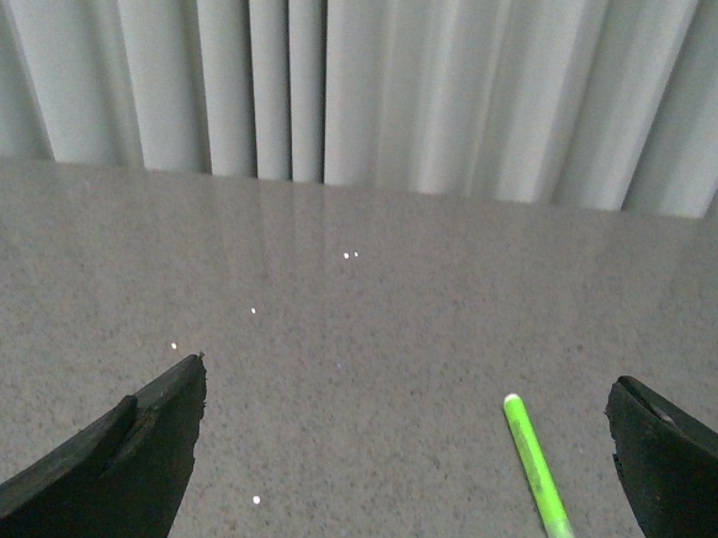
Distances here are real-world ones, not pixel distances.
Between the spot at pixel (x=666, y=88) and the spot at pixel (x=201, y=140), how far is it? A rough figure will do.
My estimate is 63 centimetres.
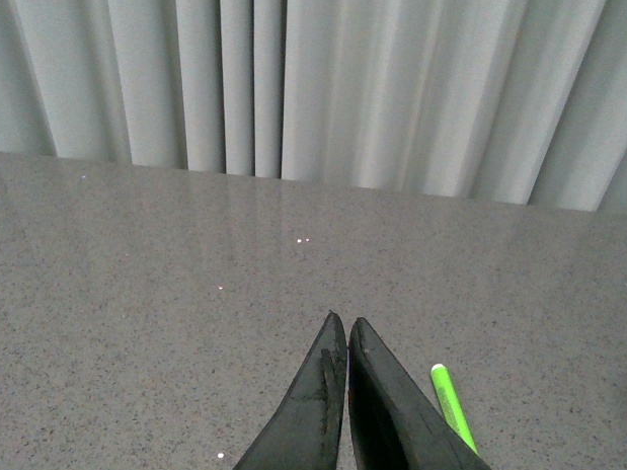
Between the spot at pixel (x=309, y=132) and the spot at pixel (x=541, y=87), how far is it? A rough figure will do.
My estimate is 35 centimetres.
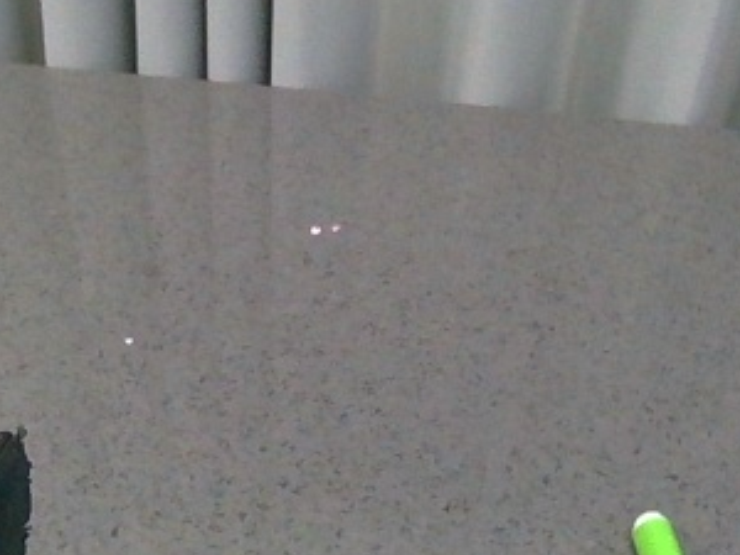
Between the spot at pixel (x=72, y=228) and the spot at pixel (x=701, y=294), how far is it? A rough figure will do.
My estimate is 34 centimetres.
